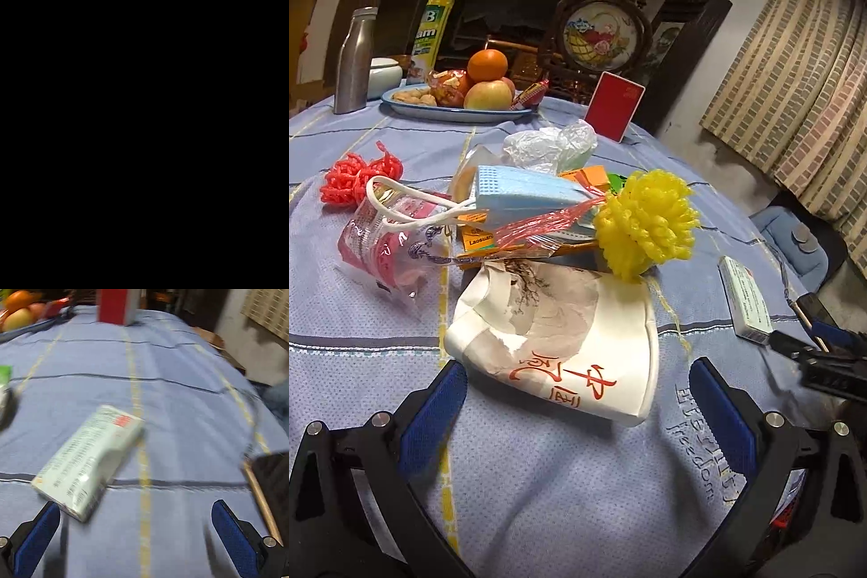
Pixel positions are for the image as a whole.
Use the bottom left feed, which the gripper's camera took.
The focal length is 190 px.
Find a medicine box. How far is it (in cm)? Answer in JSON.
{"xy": [86, 462], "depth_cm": 13.8}
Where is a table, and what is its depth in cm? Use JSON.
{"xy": [182, 412], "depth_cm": 22.0}
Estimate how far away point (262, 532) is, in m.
0.131
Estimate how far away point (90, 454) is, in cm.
14.3
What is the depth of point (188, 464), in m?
0.173
